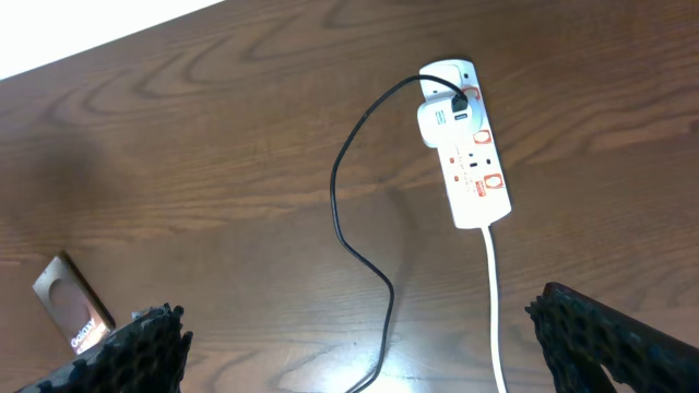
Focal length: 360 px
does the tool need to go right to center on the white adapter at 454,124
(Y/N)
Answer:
Y
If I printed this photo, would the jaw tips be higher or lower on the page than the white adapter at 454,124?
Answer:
lower
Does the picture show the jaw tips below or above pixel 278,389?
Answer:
above
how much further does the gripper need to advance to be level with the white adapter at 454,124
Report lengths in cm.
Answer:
about 31.7 cm
